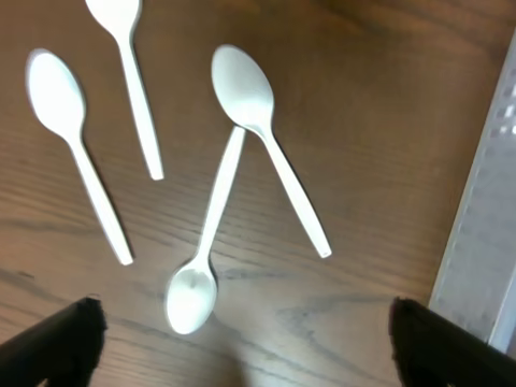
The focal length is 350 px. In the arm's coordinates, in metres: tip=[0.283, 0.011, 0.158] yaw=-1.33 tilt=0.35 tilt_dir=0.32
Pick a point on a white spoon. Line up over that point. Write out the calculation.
White spoon: pixel (239, 80)
Where the gripper would land: (248, 214)
Error right in the image ≈ -0.007 m
Error up in the image ≈ 0.096 m
Image right, in the arm's axes = (cos(yaw), sin(yaw)) = (cos(-1.33), sin(-1.33)) = (0.238, -0.971)
Image up, in the arm's axes = (-sin(yaw), cos(yaw)) = (0.971, 0.238)
Move = error right × image right + error up × image up = -0.007 × (0.238, -0.971) + 0.096 × (0.971, 0.238) = (0.092, 0.030) m
Goal = tip + move = (0.283, 0.011) + (0.092, 0.030) = (0.375, 0.041) m
Length of the move = √(0.092² + 0.030²) = 0.097 m
Already lined up (within 0.02 m)? 0.097 ≥ 0.02, so no
